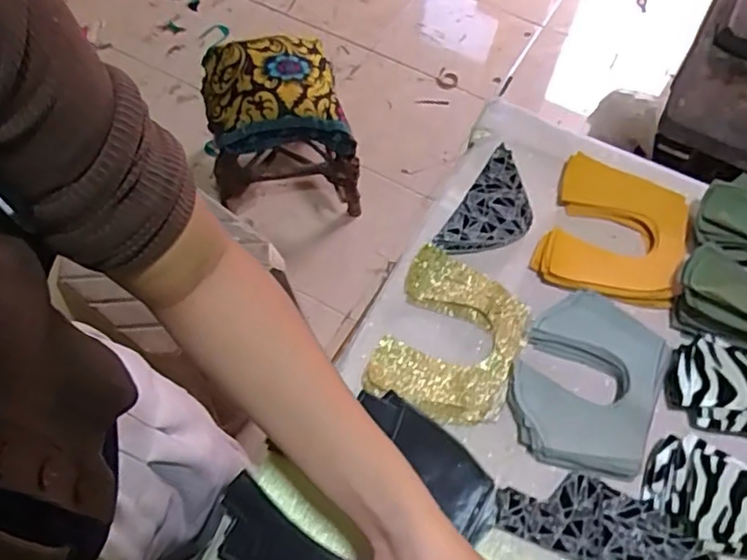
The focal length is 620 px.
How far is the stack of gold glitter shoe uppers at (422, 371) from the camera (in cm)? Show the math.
Opposite edges: (484, 275), (423, 413)
True span ≈ 14.3 cm
Span in pixels = √((484 - 423)² + (413 - 275)²) = 151 px
Depth = focal length · true span / span in pixels = 620 · 14.3 / 151 = 58.7 cm
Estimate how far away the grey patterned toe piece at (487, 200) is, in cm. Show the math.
Opposite edges: (510, 150), (441, 248)
True span ≈ 12.6 cm
Span in pixels = √((510 - 441)² + (248 - 150)²) = 120 px
Depth = focal length · true span / span in pixels = 620 · 12.6 / 120 = 65.1 cm
